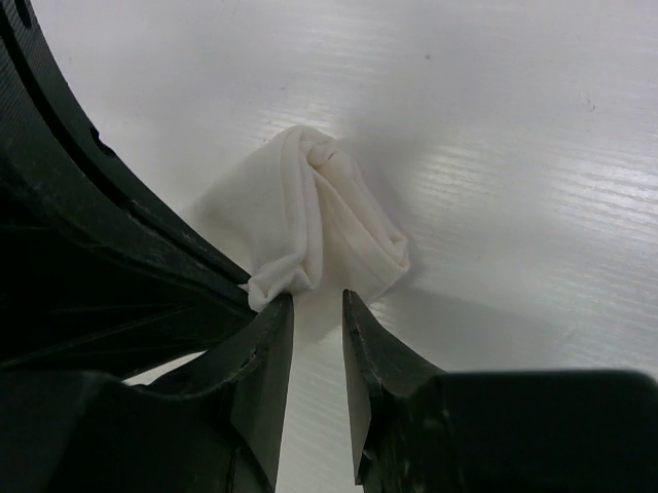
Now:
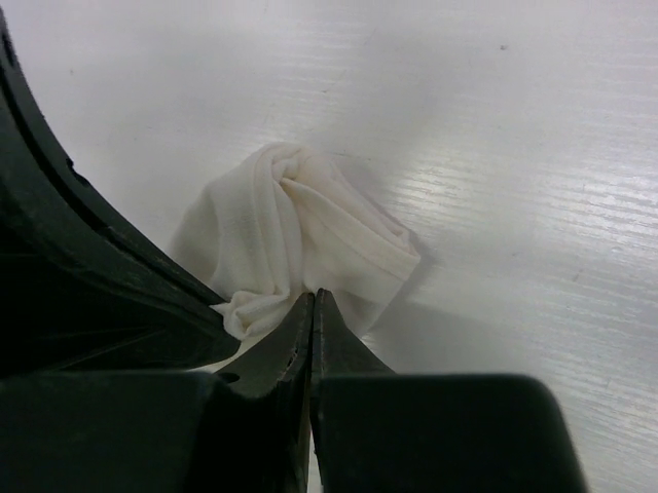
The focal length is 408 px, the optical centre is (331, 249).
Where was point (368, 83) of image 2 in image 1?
[330, 72]
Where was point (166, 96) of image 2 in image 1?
[162, 72]
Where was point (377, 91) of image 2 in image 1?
[337, 80]
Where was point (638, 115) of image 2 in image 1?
[549, 115]
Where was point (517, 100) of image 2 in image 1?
[451, 95]
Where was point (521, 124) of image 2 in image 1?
[453, 117]
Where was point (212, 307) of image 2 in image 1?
moved
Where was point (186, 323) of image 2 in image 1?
moved
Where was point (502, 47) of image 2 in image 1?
[442, 46]
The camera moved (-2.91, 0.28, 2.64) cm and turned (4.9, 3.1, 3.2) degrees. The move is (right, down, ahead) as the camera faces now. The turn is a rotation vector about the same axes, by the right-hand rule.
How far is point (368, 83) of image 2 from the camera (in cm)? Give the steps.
In image 1: (330, 72)
Lens distortion: small
Corrected for the turn = (330, 72) rotated by (-4.9, -3.1, -3.2) degrees = (300, 113)
Shift in x = 300 - 368 = -68 px
Pixels from centre = 300 - 331 = -31 px
Depth = (focal length · move right - pixels from centre · move ahead) / shift = (408 · (-2.91) - (-31) · 2.64) / (-68) = (-1187.28 - (-81.84)) / (-68) = -1105.44 / (-68) = 16.3 cm
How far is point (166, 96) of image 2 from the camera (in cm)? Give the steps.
In image 1: (162, 72)
Lens distortion: small
Corrected for the turn = (162, 72) rotated by (-4.9, -3.1, -3.2) degrees = (133, 118)
Shift in x = 133 - 166 = -33 px
Pixels from centre = 133 - 331 = -198 px
Depth = (focal length · move right - pixels from centre · move ahead) / shift = (408 · (-2.91) - (-198) · 2.64) / (-33) = (-1187.28 - (-522.72)) / (-33) = -664.56 / (-33) = 20.1 cm
